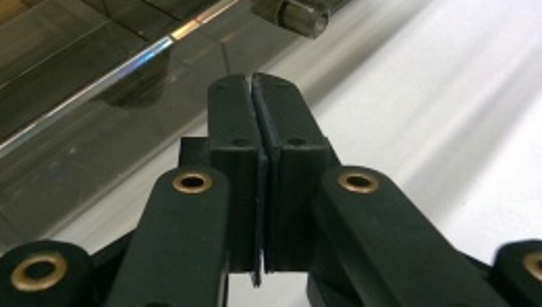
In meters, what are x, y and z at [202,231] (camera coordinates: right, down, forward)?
(-0.010, 0.011, 0.065)

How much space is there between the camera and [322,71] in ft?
0.758

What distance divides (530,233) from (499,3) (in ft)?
0.459

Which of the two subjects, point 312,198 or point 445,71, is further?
point 445,71

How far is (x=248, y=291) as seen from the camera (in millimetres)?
160

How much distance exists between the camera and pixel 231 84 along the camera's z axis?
4.21 inches

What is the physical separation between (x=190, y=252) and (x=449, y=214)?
0.436 feet

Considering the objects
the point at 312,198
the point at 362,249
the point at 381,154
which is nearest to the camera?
the point at 362,249

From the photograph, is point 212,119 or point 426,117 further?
point 426,117

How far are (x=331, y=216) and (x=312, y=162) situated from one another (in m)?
0.013

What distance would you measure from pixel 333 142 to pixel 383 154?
0.021 m

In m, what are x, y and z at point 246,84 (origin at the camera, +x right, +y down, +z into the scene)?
(-0.006, -0.017, 0.108)

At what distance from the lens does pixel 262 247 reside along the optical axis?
0.298 feet

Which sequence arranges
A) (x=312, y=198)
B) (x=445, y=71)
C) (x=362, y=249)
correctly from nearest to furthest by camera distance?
(x=362, y=249)
(x=312, y=198)
(x=445, y=71)

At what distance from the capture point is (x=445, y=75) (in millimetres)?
217

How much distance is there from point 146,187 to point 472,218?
0.128 meters

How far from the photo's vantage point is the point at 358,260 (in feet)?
0.211

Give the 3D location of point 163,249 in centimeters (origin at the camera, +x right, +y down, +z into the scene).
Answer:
(-1.5, 1.3, 6.1)

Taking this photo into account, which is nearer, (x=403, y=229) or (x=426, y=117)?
(x=403, y=229)

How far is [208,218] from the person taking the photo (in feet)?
0.221

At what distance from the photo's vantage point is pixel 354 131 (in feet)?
0.663

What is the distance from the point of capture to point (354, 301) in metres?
0.074

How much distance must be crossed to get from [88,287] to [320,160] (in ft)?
0.147
